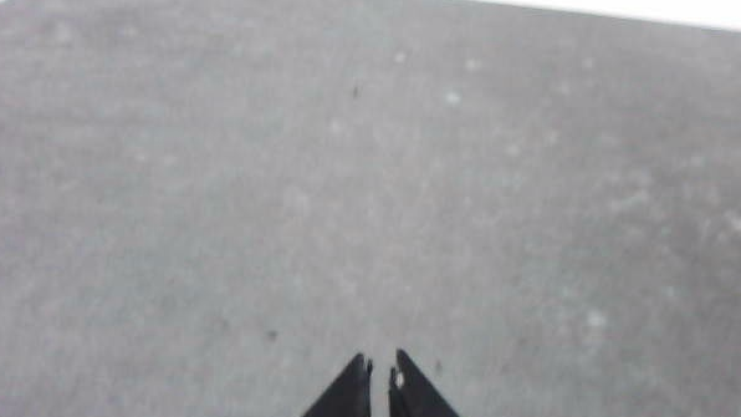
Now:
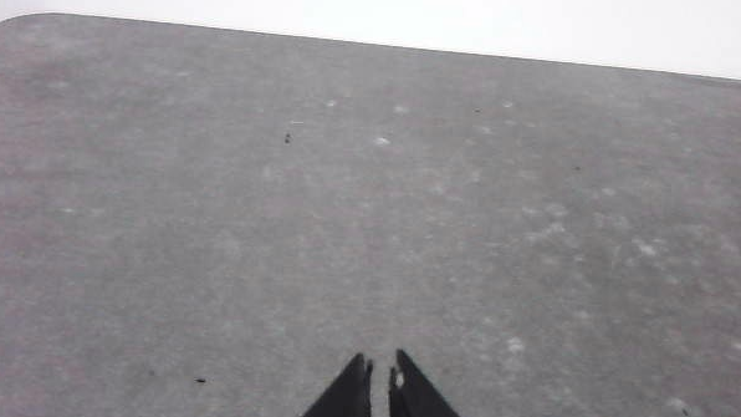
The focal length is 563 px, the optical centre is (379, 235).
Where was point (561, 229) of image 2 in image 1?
[646, 198]
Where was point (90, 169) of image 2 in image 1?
[161, 118]
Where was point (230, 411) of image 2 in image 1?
[302, 367]
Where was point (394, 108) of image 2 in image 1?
[466, 64]
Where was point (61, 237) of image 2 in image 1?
[135, 184]
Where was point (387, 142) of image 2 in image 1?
[458, 100]
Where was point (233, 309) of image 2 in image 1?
[303, 265]
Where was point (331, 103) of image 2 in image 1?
[400, 57]
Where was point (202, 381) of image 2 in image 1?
[274, 335]
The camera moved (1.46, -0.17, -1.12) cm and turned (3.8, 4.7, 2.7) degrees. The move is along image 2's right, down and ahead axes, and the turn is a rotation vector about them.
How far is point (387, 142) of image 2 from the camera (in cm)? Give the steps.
Same point in image 1: (458, 100)
Lens distortion: small
With the camera's turn undone = (458, 100) rotated by (-3.8, -4.7, -2.7) degrees = (405, 137)
Parallax in x = 405 - 387 = 18 px
Pixels from centre = 405 - 379 = 26 px
Depth = (focal length · move right - pixels from centre · move ahead) / parallax = (563 · 1.46 - 26 · (-1.12)) / 18 = (821.98 - (-29.12)) / 18 = 851.1 / 18 = 47.3 cm
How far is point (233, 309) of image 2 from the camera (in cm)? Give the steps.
Same point in image 1: (303, 265)
Lens distortion: small
With the camera's turn undone = (303, 265) rotated by (-3.8, -4.7, -2.7) degrees = (257, 308)
Parallax in x = 257 - 233 = 24 px
Pixels from centre = 257 - 379 = -122 px
Depth = (focal length · move right - pixels from centre · move ahead) / parallax = (563 · 1.46 - (-122) · (-1.12)) / 24 = (821.98 - 136.64) / 24 = 685.34 / 24 = 28.6 cm
